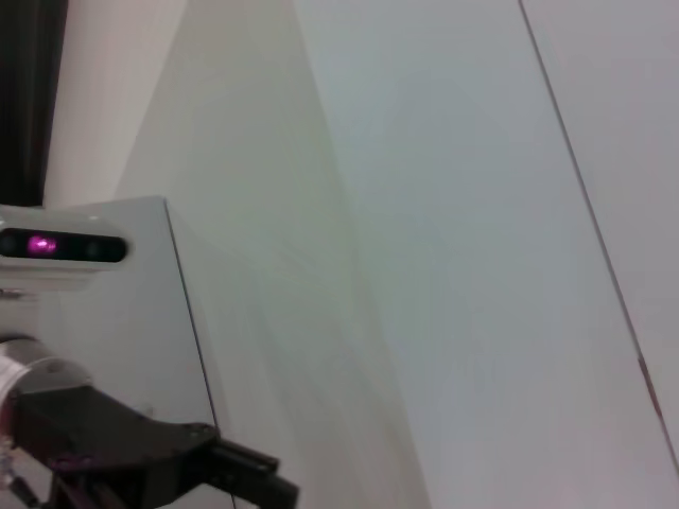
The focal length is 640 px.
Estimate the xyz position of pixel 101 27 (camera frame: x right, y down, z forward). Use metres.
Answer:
(-0.949, -0.889, 2.514)

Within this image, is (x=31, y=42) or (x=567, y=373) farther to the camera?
(x=31, y=42)

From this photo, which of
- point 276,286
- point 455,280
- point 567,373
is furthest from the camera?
point 276,286

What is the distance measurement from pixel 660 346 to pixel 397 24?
473 millimetres

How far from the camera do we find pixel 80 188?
11.028ft

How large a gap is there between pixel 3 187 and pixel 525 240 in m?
4.85

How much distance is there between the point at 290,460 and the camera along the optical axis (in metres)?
1.55

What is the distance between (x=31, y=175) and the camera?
4434 millimetres

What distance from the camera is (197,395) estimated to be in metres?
2.03

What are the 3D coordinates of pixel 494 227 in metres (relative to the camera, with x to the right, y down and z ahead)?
(0.157, -0.031, 0.682)

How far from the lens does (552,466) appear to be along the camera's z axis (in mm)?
664

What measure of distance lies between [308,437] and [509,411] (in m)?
0.82

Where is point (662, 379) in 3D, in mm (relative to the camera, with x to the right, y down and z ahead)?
(261, 101, 536)

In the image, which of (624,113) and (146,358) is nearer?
(624,113)

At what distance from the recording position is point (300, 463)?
59.10 inches

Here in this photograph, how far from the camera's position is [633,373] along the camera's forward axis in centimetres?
56.0

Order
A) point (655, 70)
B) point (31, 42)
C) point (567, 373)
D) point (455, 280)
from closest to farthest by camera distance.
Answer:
point (655, 70) < point (567, 373) < point (455, 280) < point (31, 42)

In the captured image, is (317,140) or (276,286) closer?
(317,140)

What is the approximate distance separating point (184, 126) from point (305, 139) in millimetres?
737

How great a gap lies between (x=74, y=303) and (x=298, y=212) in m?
1.01

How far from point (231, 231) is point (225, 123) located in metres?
0.27

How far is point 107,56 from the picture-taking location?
2.49 metres

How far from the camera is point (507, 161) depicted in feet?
2.14
